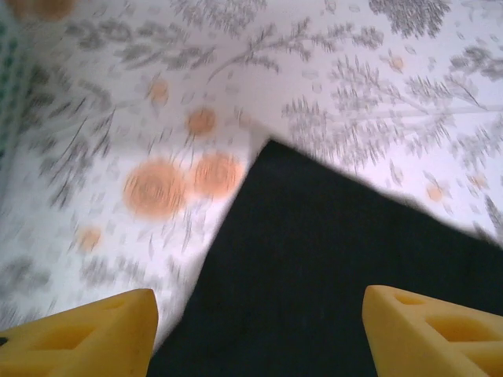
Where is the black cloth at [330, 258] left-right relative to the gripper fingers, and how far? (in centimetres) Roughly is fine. 5 cm right
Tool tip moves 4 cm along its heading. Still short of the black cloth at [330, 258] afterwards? yes
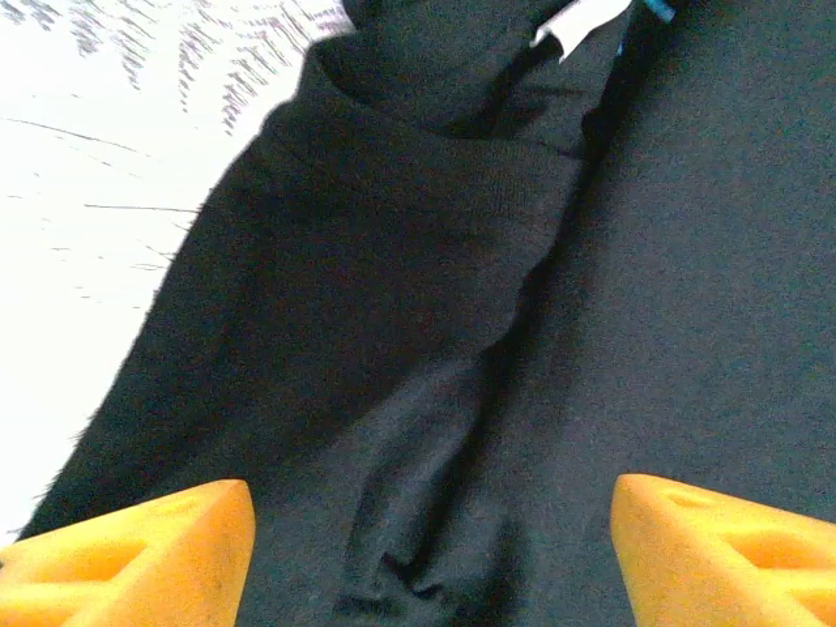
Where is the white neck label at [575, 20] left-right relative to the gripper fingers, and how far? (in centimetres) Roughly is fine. 4 cm right
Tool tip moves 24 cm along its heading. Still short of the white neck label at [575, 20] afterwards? no
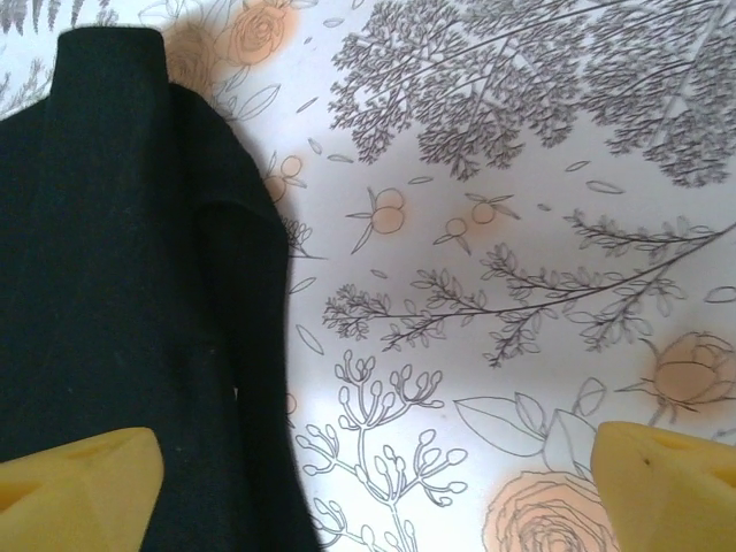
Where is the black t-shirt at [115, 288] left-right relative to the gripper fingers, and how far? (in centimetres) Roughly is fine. 8 cm left
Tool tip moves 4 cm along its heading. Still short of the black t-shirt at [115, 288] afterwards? yes
